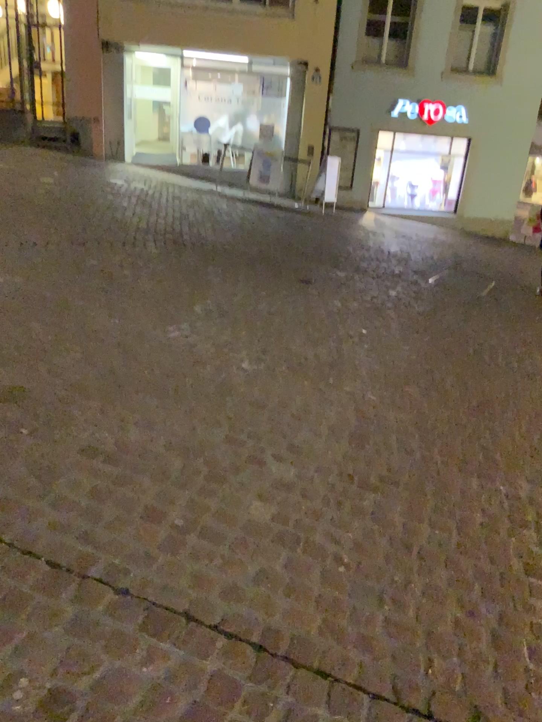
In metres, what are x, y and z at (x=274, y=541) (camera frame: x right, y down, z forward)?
(0.01, 0.64, 2.02)

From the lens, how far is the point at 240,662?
60.2 inches

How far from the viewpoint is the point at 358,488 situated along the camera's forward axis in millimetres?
2430

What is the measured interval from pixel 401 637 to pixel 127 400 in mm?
1650

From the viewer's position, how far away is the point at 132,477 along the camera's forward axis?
7.36 feet

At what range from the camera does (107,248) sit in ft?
16.1

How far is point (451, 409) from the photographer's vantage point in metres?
3.38

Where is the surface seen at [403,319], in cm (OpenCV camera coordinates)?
(111, -28, 494)

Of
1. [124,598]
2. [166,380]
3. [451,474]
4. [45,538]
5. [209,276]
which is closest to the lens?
[124,598]

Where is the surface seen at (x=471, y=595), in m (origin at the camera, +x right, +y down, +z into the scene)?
(0.65, 0.78, 1.93)

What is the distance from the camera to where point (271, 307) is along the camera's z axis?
15.1 feet

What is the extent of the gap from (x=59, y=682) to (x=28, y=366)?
6.29 feet

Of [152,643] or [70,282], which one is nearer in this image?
[152,643]

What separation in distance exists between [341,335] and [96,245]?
218cm

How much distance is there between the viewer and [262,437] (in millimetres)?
2695

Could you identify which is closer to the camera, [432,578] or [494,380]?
[432,578]

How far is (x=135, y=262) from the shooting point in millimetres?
4773

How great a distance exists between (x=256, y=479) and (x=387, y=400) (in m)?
1.21

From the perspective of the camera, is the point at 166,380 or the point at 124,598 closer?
the point at 124,598

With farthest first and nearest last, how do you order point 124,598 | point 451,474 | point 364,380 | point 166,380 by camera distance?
point 364,380, point 166,380, point 451,474, point 124,598

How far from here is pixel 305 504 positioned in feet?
7.41

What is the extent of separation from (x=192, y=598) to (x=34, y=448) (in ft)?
3.21

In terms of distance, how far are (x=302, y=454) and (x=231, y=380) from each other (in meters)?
0.77
